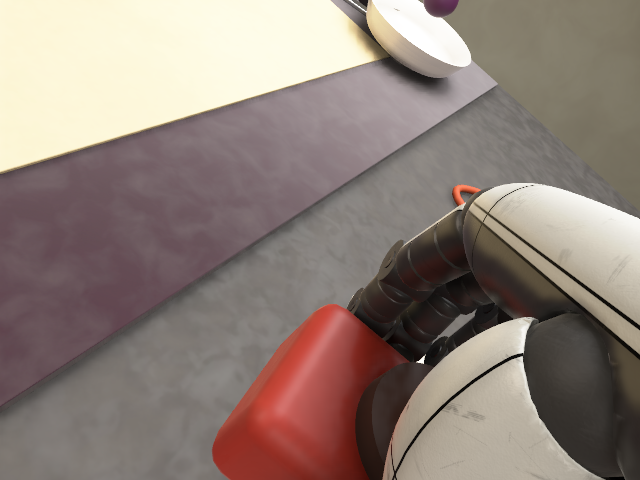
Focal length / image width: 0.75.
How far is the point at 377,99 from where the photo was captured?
1078mm

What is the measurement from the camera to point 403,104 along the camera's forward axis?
1.128m

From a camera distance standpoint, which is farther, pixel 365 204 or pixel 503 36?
pixel 503 36

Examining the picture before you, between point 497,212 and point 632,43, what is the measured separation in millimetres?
3747

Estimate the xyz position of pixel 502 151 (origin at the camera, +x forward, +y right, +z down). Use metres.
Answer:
(1.296, 0.490, -0.238)

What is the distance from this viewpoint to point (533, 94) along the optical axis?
3519mm

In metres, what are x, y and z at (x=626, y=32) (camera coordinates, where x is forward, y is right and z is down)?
(3.082, 1.957, -1.325)

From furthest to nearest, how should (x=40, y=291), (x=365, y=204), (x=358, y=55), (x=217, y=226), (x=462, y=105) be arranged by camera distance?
(x=462, y=105) > (x=358, y=55) > (x=365, y=204) > (x=217, y=226) > (x=40, y=291)

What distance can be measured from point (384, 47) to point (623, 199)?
948mm

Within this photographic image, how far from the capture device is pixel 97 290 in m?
0.502

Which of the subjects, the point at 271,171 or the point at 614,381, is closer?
the point at 614,381

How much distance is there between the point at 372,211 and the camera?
849mm

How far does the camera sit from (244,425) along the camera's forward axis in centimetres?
18.2

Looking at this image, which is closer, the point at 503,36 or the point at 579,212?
the point at 579,212

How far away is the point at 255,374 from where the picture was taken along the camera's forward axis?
21.76 inches

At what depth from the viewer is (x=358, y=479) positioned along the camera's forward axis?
17.9 cm

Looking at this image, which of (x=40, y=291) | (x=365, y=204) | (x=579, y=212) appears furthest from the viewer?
(x=365, y=204)

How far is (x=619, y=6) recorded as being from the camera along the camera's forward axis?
3047mm

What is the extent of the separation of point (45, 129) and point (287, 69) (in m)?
0.498

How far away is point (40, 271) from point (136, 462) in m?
0.210

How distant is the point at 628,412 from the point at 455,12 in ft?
13.146

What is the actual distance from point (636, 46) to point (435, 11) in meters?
2.657

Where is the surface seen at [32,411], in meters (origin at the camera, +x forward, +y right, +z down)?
(0.427, -0.254, 0.152)
